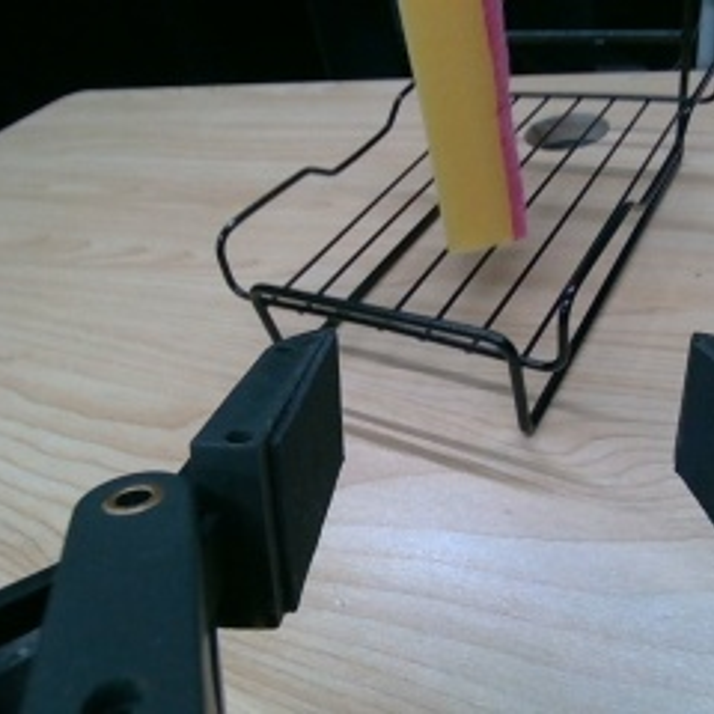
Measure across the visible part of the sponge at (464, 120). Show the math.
Physical span: about 2.8 cm
Edge pixels: (426, 127), (511, 113)
Apparent span = sqrt((511 - 426)^2 + (127 - 113)^2) = 86 px
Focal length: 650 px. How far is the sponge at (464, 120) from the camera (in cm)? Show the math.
Distance from the camera = focal length * physical span / apparent span = 650 * 2.8 / 86 = 21.2 cm
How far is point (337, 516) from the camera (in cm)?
21.1
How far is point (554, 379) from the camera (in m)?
0.23
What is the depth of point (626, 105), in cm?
39.4
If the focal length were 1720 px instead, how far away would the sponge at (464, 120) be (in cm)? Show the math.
Distance from the camera = focal length * physical span / apparent span = 1720 * 2.8 / 86 = 56.0 cm
